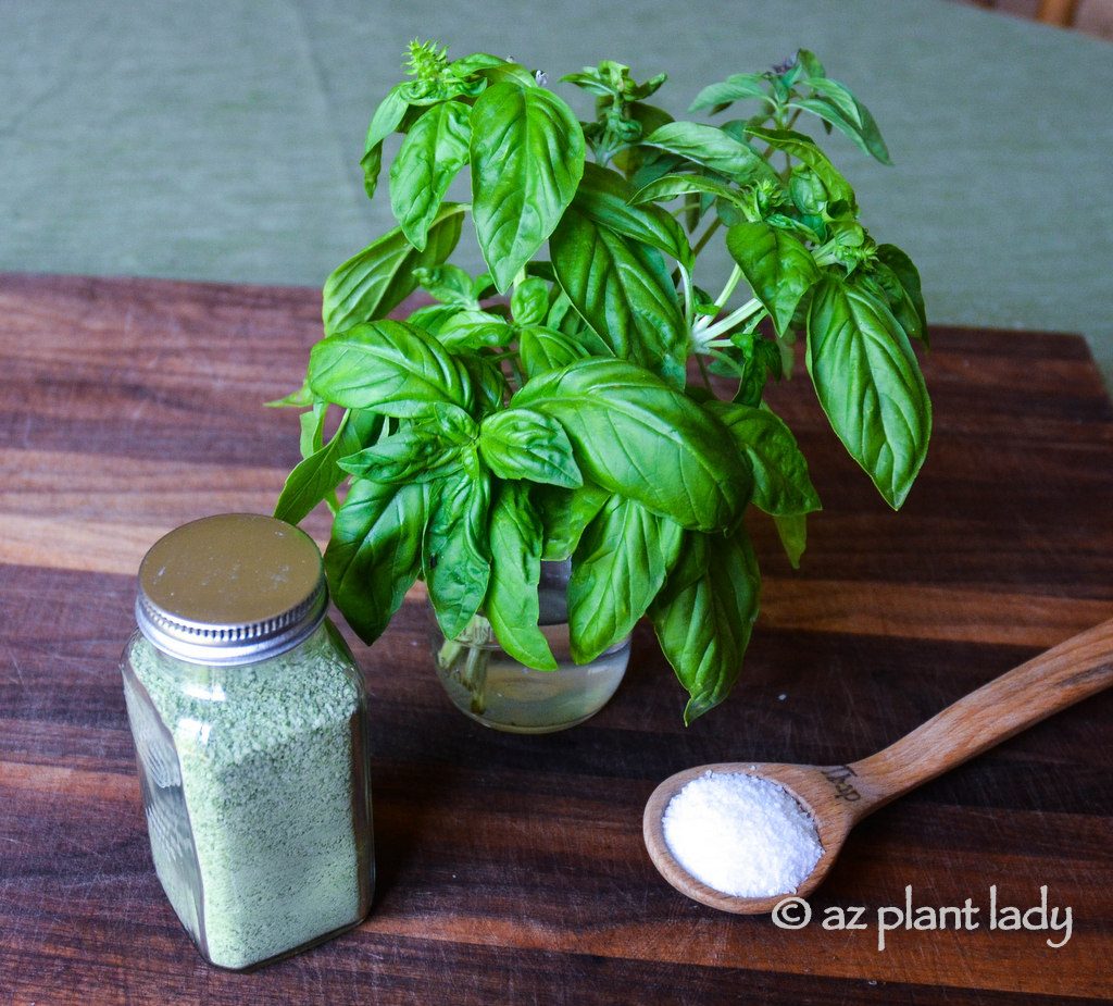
Distance from the metal screw lid at (232,590) to the spice jar at (249,741)?
A: 1.6 cm B: 15.9 cm C: 7.4 cm D: 3.4 cm
-> D: 3.4 cm
Depth to the basil plant at (598,355), please.
A: 47.7 cm B: 23.7 cm
-> A: 47.7 cm
Estimate how far from the lens the spoon bowl at (789,780) is.
A: 51.5 cm B: 104.8 cm C: 25.3 cm
-> A: 51.5 cm
Can you tell me which is farther away, the spice jar at (249,741) or the glass jar of water at (522,684)?
A: the spice jar B: the glass jar of water
-> B: the glass jar of water
